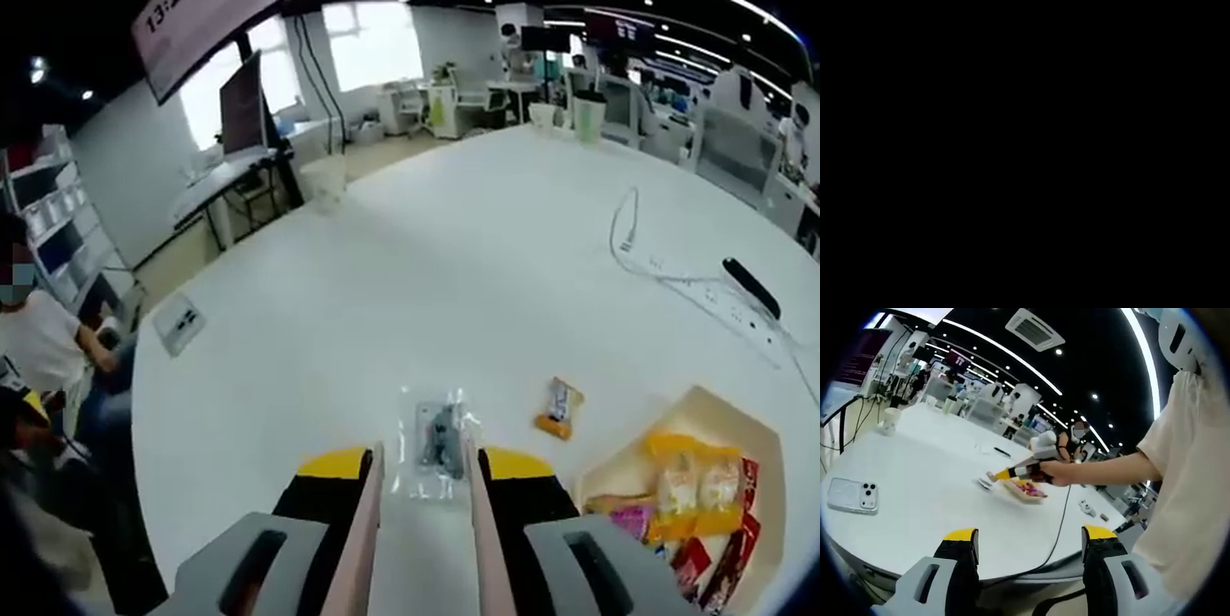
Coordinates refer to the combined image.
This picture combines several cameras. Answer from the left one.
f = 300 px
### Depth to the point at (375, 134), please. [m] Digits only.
3.941

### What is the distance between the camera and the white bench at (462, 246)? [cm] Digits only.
32.3

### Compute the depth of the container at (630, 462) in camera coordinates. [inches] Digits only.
4.7

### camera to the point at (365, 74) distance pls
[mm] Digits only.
3652

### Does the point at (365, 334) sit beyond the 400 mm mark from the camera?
no

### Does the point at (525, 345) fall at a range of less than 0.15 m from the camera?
no

